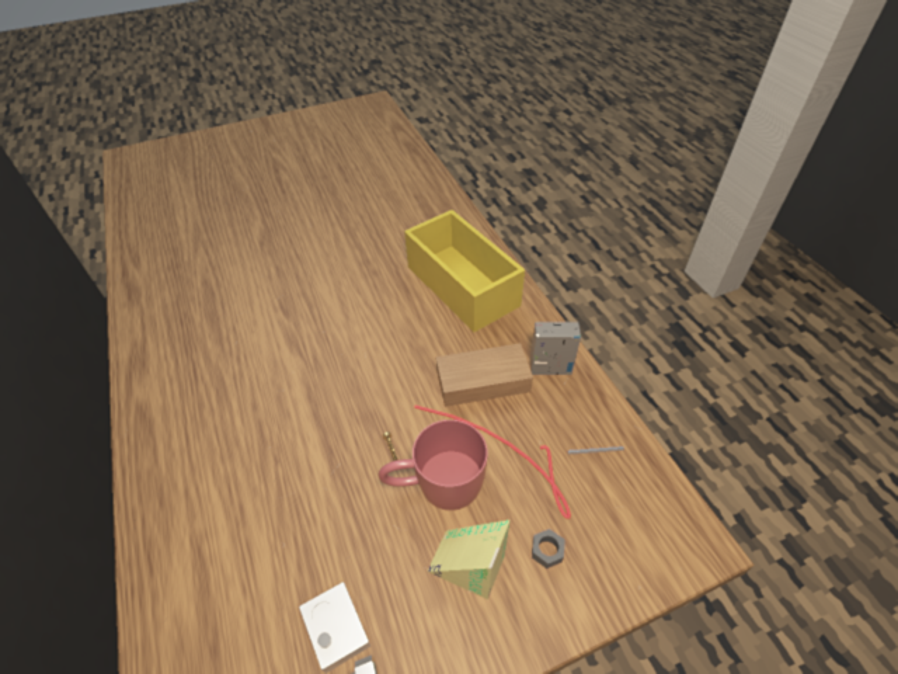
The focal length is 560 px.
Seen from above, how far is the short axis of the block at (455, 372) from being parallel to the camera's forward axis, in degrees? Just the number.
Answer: 11
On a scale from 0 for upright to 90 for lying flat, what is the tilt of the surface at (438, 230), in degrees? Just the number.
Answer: 0
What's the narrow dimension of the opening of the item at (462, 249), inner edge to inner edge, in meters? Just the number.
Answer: 0.077
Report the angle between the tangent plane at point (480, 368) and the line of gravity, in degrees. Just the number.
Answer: 90
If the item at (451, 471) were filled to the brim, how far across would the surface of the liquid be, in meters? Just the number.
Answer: 0.078
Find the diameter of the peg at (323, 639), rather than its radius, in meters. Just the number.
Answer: 0.013
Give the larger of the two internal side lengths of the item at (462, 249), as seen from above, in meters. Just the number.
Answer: 0.163
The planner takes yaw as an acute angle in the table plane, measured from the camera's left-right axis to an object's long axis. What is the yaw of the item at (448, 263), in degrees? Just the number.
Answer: 54
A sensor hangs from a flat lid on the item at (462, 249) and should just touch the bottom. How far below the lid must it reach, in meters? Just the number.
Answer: 0.066
